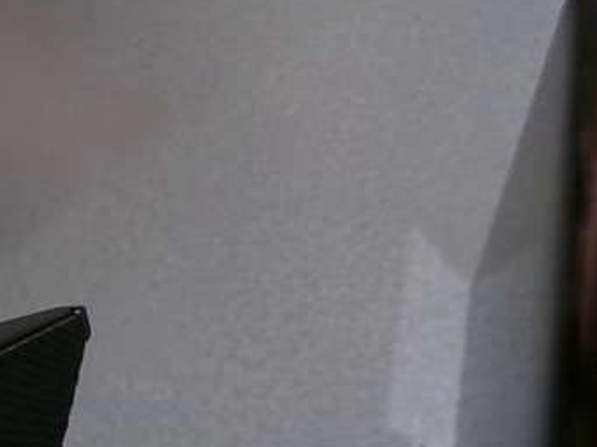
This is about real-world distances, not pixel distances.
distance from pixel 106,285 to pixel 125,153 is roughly 160 millimeters
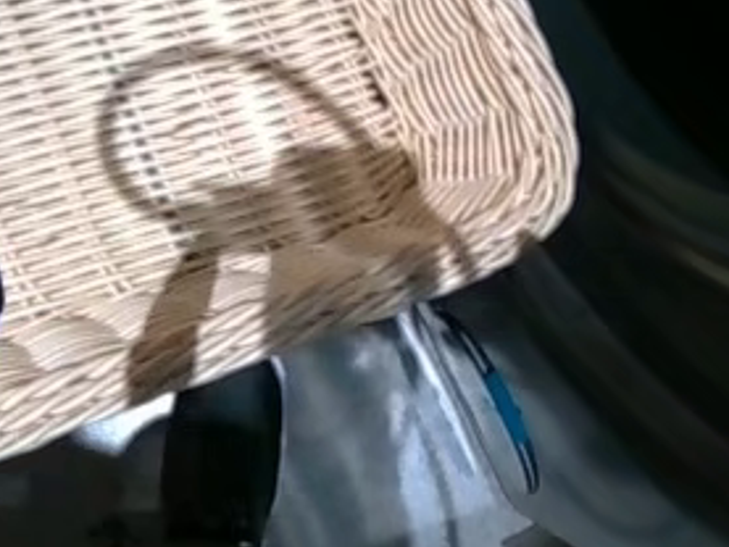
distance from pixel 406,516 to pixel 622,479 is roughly 274 millimeters
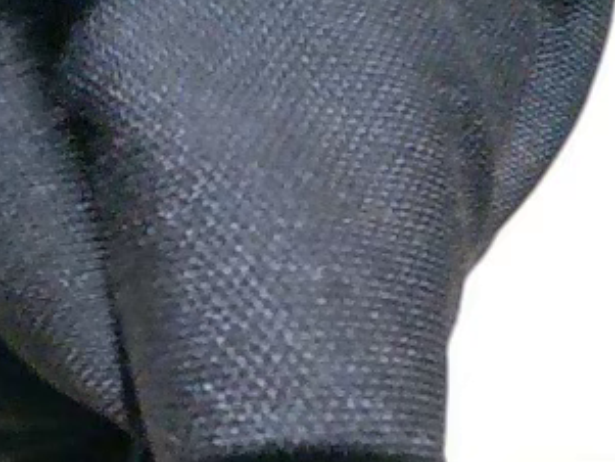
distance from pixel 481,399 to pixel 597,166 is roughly 93 millimeters
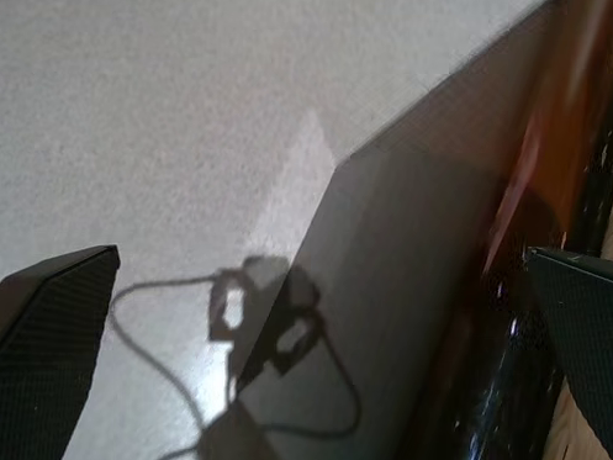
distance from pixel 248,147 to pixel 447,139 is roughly 328 millimeters
